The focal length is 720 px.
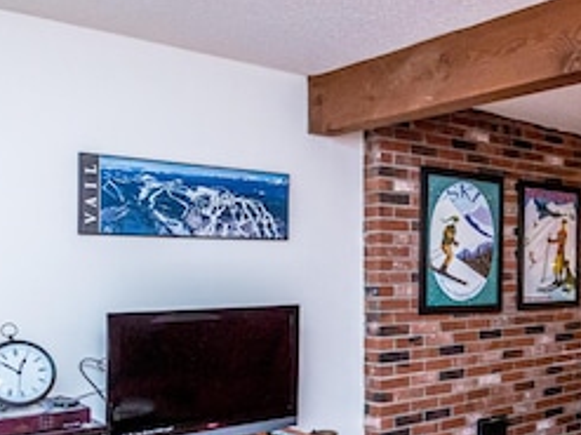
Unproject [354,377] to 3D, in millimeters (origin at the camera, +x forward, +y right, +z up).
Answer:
(3686, 335, -824)

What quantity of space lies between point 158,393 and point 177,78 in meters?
1.31

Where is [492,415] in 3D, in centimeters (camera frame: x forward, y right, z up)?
(402, 118, -116)

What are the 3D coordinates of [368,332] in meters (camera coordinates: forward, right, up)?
(3.71, 0.41, -0.60)

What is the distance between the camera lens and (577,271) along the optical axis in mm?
4511

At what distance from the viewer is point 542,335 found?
4288 mm

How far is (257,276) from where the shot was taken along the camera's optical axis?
3431mm

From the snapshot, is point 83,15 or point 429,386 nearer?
point 83,15

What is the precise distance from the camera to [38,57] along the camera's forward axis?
3.02 meters

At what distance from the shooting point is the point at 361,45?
307cm

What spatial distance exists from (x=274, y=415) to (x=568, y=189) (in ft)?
8.36

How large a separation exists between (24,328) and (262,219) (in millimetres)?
1060

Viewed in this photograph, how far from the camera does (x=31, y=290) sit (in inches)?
116

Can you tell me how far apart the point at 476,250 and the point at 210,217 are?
155cm

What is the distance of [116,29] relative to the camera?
3.10 metres

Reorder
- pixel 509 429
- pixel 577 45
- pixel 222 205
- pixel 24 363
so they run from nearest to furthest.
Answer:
pixel 577 45 → pixel 24 363 → pixel 222 205 → pixel 509 429

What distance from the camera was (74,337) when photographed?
3015 mm

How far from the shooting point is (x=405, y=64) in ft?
9.98

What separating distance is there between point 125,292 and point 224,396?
1.88ft

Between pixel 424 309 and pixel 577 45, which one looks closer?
pixel 577 45

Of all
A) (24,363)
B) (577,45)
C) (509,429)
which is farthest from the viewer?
(509,429)

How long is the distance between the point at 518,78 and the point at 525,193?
1.87 meters

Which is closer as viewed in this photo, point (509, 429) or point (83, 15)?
point (83, 15)
